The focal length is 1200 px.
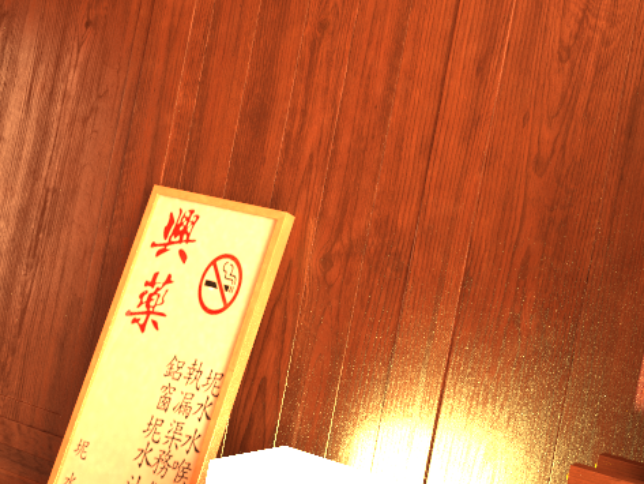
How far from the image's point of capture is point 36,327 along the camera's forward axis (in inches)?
121

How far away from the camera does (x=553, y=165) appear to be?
8.03ft

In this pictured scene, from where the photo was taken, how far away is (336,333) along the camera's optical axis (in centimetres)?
266

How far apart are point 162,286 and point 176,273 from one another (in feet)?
0.15

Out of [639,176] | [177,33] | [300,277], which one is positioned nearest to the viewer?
[639,176]

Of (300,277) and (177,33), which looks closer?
(300,277)

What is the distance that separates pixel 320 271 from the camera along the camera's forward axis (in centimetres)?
269

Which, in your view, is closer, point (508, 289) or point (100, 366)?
point (508, 289)

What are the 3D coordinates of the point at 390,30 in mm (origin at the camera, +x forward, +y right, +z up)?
(2641, 150, 467)

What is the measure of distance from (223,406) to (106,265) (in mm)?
567

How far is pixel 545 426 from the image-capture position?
7.97 ft

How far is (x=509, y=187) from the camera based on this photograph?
2.49 metres

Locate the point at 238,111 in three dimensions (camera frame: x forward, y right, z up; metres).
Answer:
(2.82, -0.20, 0.31)

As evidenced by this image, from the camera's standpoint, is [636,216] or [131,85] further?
[131,85]

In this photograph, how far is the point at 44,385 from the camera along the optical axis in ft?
10.0

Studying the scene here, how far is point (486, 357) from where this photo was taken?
2495mm

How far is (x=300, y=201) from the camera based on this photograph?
2.73 metres

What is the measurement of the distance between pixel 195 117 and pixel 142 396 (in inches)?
26.3

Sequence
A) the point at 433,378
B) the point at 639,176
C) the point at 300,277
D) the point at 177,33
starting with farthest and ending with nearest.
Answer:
the point at 177,33 → the point at 300,277 → the point at 433,378 → the point at 639,176

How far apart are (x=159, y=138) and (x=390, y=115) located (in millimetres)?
613

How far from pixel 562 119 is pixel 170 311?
0.98 metres

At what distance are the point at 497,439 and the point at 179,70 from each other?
116 cm

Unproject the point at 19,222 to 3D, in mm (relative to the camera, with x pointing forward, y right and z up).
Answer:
(3129, -787, 50)
